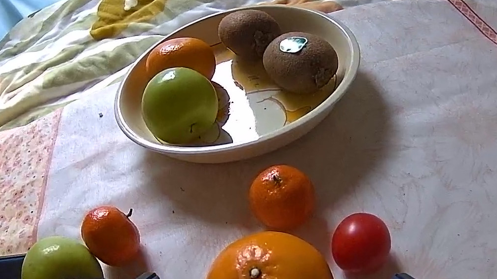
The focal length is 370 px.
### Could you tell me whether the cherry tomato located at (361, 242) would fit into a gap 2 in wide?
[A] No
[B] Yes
B

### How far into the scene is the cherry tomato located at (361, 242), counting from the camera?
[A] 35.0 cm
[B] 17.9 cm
B

